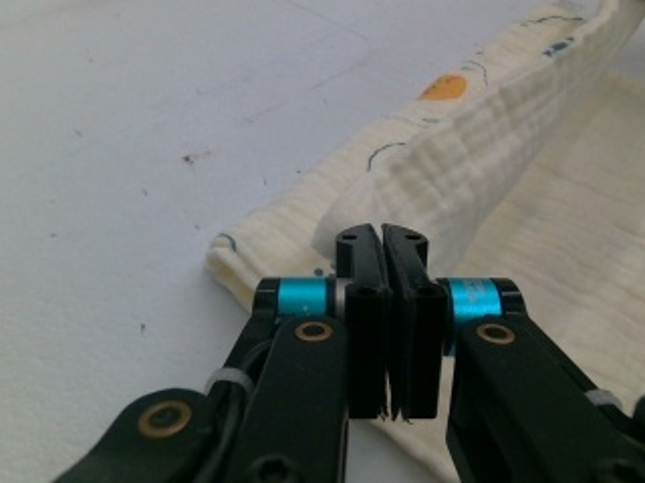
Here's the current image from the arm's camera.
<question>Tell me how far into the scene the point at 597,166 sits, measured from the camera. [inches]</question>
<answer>It's 9.0in away.</answer>
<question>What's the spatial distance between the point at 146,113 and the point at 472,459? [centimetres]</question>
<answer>Looks like 22.2cm.</answer>
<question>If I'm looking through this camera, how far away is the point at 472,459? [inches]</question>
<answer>It's 2.8in away.</answer>
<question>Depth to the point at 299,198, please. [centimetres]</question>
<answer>The depth is 18.4cm.</answer>
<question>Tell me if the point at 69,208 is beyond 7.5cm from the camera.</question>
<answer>yes</answer>
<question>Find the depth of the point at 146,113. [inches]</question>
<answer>9.0in.</answer>
